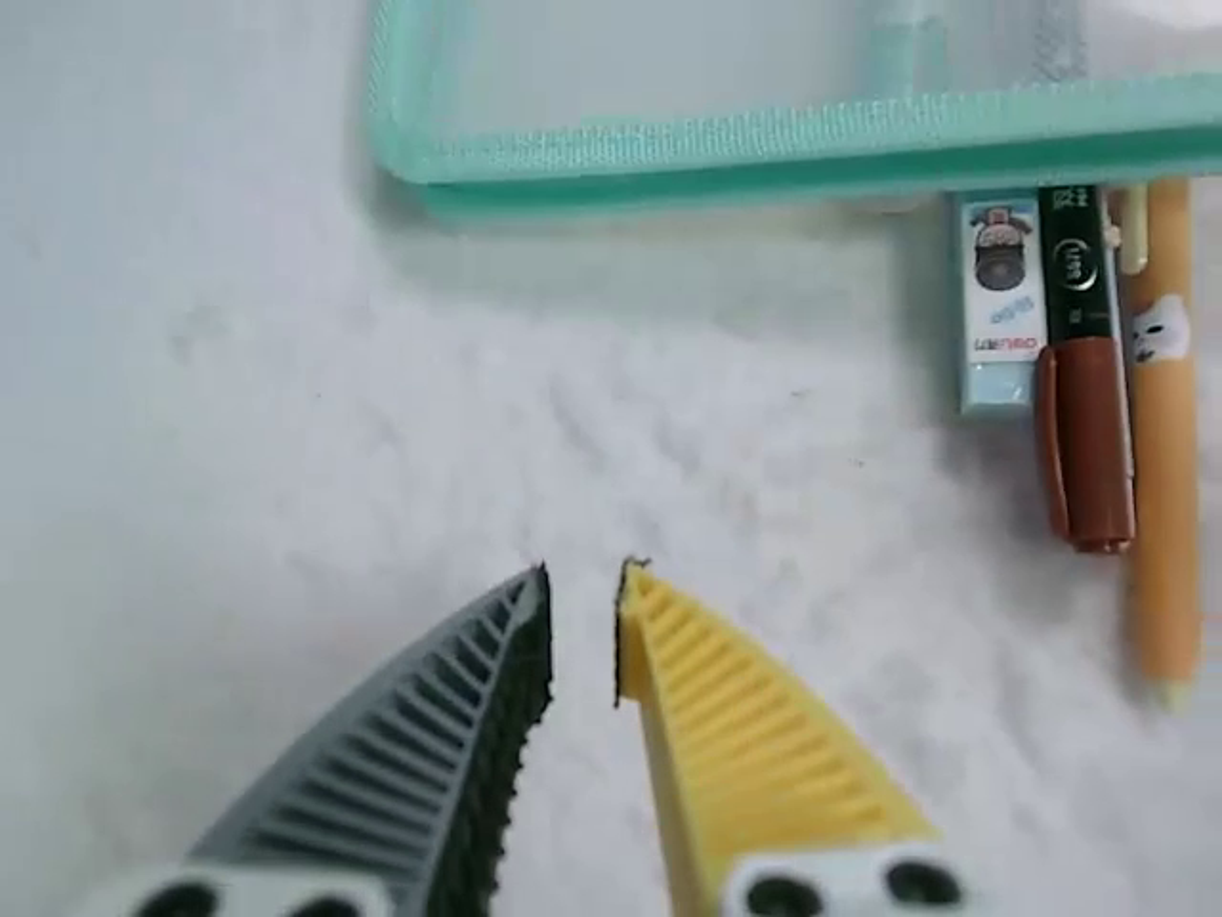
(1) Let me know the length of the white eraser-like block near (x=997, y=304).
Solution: around 4.6 centimeters
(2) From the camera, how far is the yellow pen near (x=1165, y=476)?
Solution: around 17.2 centimeters
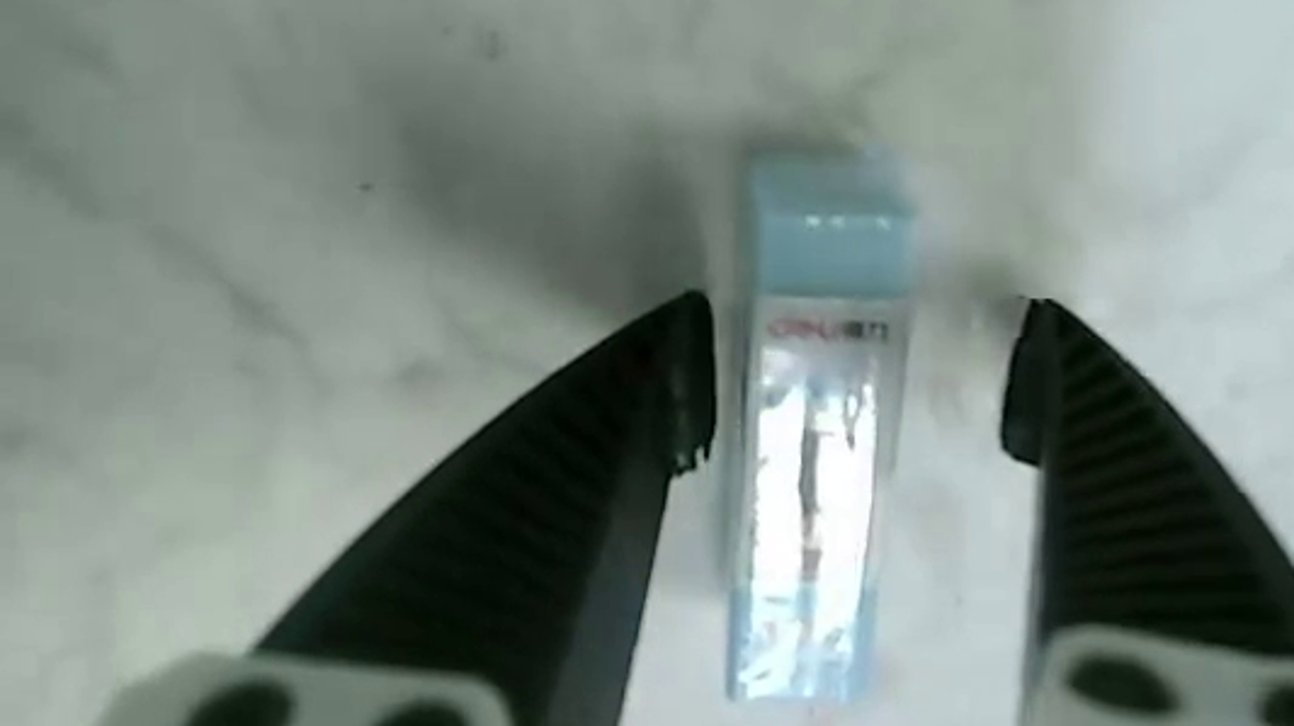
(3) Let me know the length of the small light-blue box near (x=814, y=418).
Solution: around 6.7 centimeters
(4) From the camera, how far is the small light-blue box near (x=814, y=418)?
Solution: around 12.3 centimeters
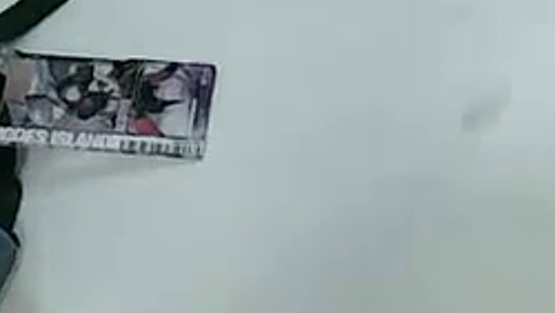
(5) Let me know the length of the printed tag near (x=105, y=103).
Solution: around 10.4 centimeters
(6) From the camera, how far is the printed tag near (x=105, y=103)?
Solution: around 48.6 centimeters
